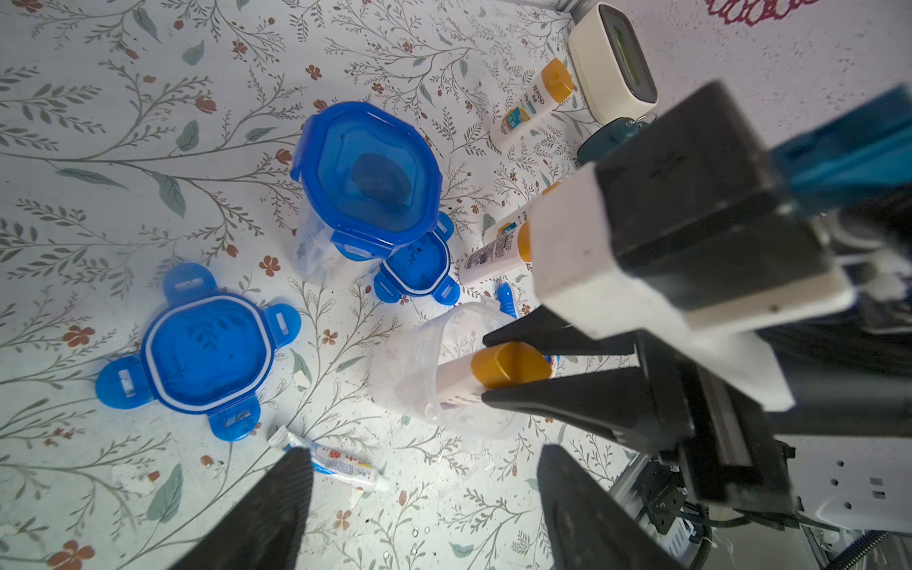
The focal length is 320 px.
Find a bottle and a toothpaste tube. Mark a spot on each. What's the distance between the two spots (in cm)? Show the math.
Bottle: pixel (549, 90), depth ~ 37.6 cm
Toothpaste tube: pixel (334, 464), depth ~ 25.5 cm
Offset in the image plane ~ 41.0 cm
Depth offset = 37.6 - 25.5 = 12.1 cm
Total distance = sqrt(offset in the image plane**2 + depth offset**2) = sqrt(41.0**2 + 12.1**2) = 42.7 cm
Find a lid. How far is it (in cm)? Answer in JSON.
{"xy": [365, 169], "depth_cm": 18.3}
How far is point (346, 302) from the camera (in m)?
0.302
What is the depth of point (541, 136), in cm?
50.9
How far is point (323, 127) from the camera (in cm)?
17.3
